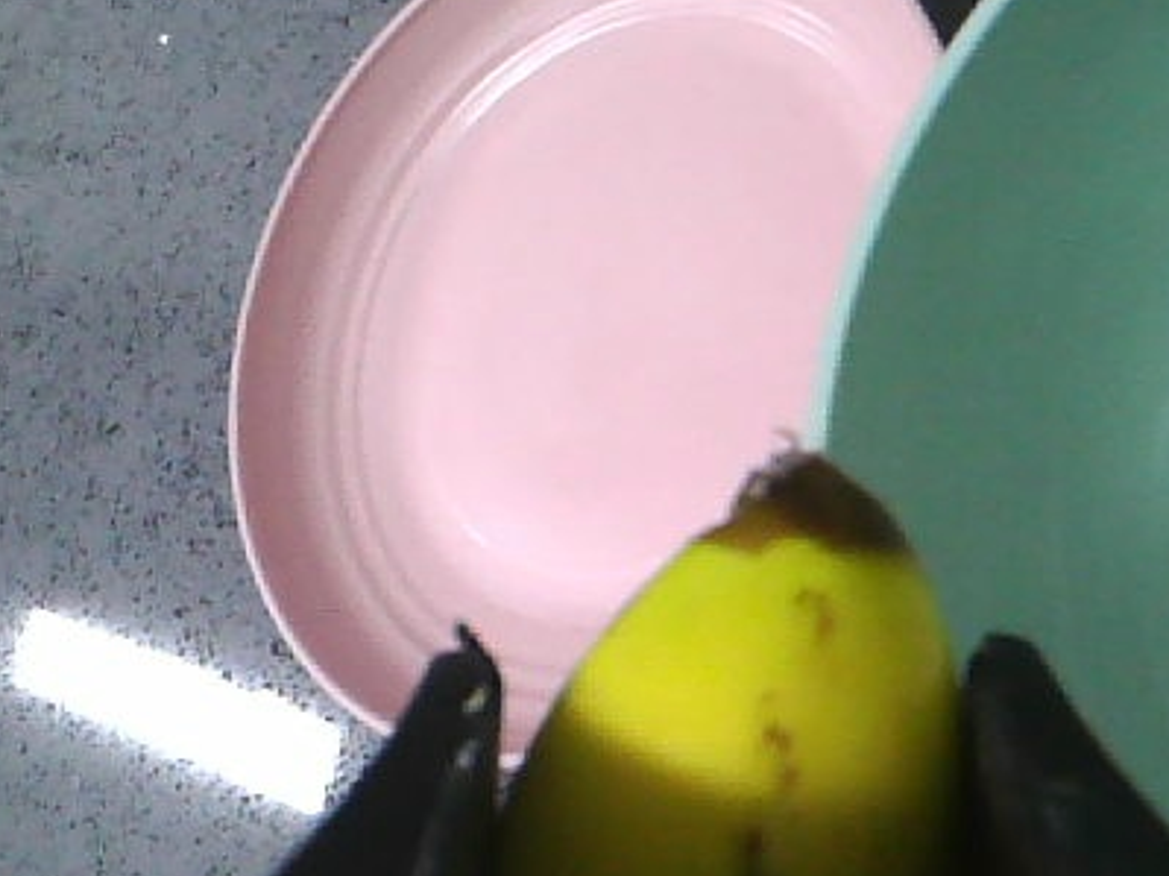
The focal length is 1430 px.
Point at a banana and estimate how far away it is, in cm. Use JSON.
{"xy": [722, 868], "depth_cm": 8.5}
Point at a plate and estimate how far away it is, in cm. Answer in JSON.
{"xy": [555, 253], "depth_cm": 34.2}
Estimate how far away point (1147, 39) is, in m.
0.199
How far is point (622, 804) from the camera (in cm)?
8.8
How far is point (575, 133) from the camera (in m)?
0.348
